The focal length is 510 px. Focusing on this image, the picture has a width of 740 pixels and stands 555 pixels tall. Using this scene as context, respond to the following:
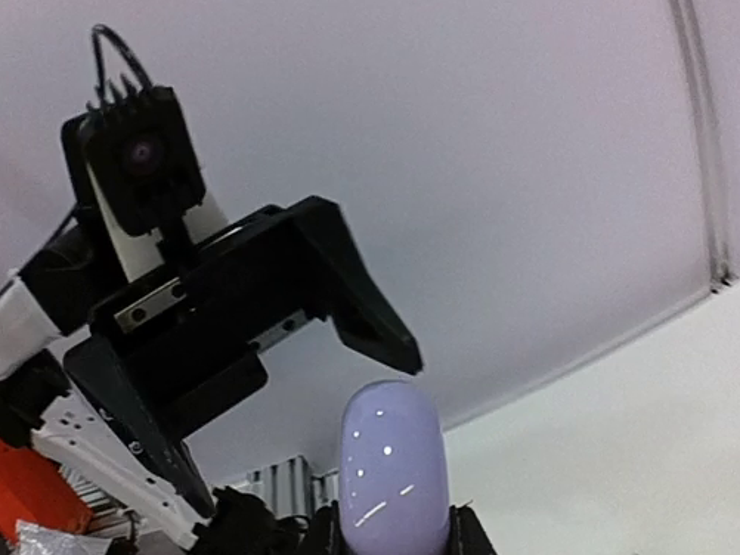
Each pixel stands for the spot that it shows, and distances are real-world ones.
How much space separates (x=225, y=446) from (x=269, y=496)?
0.098m

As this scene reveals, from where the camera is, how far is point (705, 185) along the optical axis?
2.079 ft

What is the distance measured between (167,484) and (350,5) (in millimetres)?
529

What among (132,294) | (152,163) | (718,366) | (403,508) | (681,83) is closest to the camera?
(403,508)

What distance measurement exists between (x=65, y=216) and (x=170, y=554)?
478mm

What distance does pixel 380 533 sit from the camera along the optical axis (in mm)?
77

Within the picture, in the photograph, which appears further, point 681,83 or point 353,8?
point 681,83

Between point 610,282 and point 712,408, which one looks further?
point 610,282

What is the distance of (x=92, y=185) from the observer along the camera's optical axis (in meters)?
0.160

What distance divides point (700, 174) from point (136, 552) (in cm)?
101.6

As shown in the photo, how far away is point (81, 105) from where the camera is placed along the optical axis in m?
0.488

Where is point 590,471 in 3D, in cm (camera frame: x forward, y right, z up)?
(49.4, 24.2, -21.6)

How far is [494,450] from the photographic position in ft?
1.910

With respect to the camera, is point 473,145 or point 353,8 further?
point 473,145

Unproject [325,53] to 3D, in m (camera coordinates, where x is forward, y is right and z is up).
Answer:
(0.508, -0.049, 0.241)

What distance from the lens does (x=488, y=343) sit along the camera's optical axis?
0.676 metres

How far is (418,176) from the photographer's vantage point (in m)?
0.576

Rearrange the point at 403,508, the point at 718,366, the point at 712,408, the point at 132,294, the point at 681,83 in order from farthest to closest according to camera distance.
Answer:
the point at 681,83 > the point at 718,366 > the point at 712,408 > the point at 132,294 > the point at 403,508

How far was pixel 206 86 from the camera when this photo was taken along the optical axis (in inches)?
19.80

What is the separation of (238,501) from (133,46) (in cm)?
49.5

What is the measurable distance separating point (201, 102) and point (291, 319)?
1.246ft

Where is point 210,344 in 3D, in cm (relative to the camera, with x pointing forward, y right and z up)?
(20.9, -6.9, -2.9)

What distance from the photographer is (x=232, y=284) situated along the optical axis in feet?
0.676
